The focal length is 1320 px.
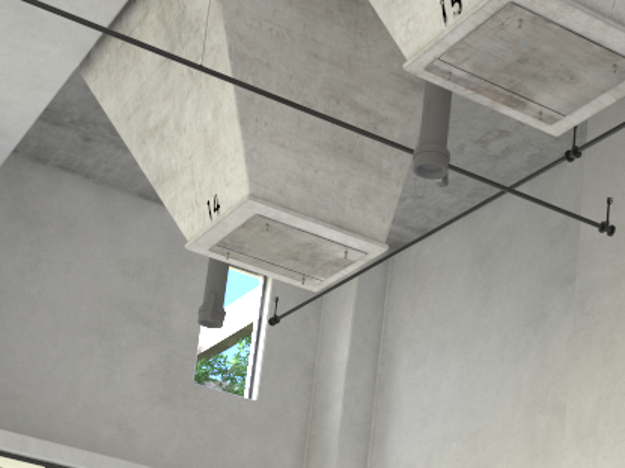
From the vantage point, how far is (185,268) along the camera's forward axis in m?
16.3

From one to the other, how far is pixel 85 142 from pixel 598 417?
6.75 m

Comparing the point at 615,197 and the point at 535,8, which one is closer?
the point at 535,8

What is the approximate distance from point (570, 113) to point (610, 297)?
3863 mm

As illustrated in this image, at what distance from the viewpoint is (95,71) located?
40.4ft

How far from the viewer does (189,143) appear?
35.0 feet

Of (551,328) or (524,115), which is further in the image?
(551,328)

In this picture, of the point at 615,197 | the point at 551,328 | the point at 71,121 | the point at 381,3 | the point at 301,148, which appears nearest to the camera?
the point at 381,3

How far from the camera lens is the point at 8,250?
15.2m

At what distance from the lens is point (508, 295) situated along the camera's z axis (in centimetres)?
1429

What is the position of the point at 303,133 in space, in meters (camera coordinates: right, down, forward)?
(-0.07, -0.72, 10.23)

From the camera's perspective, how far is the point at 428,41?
8157mm

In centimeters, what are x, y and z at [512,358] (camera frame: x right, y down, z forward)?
(209, 129, 1382)

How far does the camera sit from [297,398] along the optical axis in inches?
648

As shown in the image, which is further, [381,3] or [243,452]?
[243,452]

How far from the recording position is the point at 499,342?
1414 cm

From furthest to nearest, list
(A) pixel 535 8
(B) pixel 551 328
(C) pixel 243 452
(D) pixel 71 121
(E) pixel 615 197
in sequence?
(C) pixel 243 452 > (D) pixel 71 121 > (B) pixel 551 328 > (E) pixel 615 197 > (A) pixel 535 8

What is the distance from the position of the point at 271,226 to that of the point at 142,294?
6.07 m

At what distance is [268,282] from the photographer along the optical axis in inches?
667

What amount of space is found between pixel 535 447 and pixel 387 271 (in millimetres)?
4346

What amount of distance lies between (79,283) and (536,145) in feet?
17.7

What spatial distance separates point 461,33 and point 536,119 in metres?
1.00

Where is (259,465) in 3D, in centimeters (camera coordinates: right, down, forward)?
(-64, 278, 1590)
